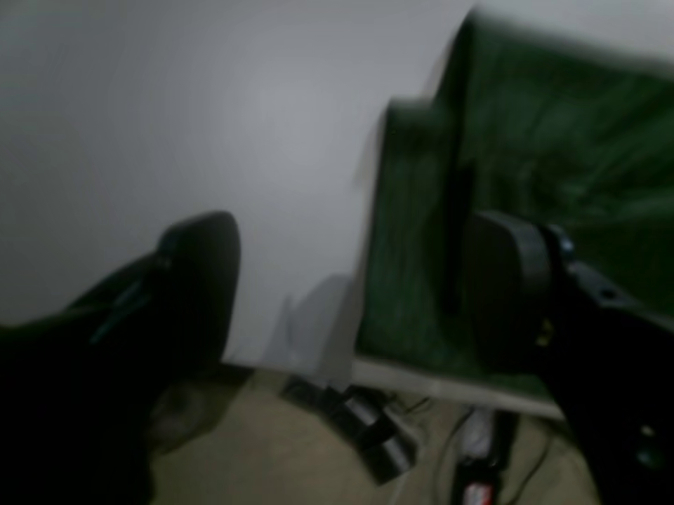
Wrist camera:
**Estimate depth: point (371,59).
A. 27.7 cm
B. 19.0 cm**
B

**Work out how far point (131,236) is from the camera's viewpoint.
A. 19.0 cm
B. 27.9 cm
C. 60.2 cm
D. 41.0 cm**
A

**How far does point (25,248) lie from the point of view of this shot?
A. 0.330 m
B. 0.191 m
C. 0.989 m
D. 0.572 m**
B

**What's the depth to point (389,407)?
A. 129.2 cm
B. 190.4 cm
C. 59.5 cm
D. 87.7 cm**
D

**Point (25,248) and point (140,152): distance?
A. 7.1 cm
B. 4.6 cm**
A

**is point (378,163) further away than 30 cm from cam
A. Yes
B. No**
B

